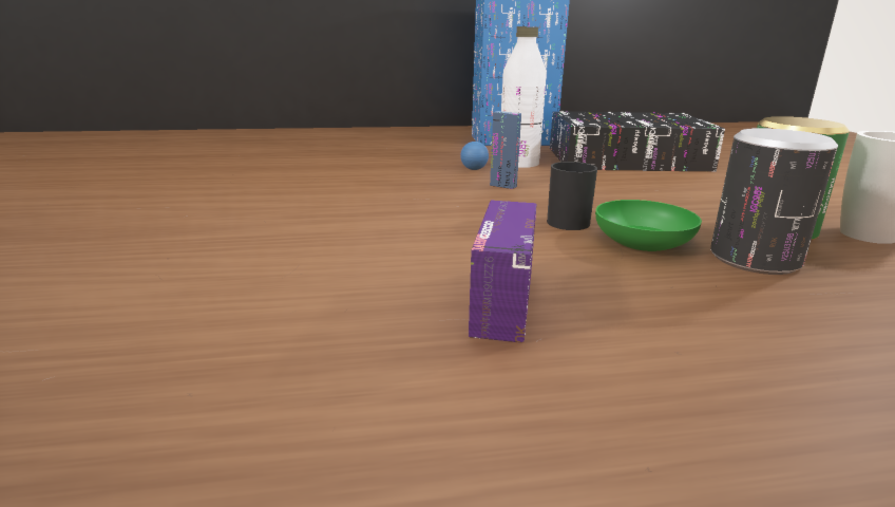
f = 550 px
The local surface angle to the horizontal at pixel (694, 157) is 90°.
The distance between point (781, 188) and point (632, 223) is 14.7cm.
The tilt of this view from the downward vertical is 68°.
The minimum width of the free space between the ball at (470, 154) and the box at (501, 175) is 5.8cm.
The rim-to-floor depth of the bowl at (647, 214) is 2.3cm.
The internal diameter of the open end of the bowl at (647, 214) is 9.1cm.
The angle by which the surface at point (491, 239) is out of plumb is 90°.
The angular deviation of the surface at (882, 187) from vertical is 4°.
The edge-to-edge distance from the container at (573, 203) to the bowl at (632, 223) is 1.1cm.
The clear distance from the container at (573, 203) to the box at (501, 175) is 11.1cm.
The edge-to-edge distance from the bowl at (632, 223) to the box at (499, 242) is 9.8cm.
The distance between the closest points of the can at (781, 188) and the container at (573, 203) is 11.4cm.
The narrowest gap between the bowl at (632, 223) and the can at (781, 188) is 1.2cm.
